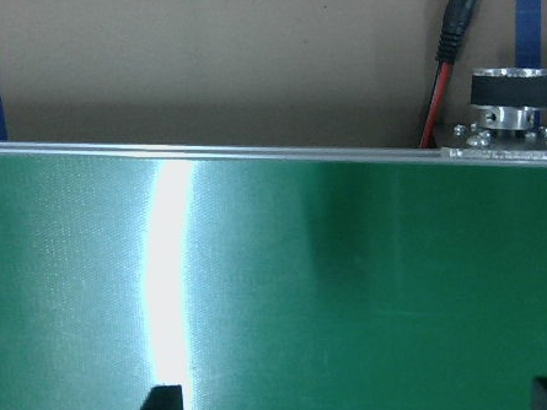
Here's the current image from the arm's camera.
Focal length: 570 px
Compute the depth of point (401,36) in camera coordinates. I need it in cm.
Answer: 22.8
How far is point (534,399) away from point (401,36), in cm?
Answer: 14.8
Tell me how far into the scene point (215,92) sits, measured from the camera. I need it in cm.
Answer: 25.0
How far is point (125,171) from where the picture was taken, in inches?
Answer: 7.7
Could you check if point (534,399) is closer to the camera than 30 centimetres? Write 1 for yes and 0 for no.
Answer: 1
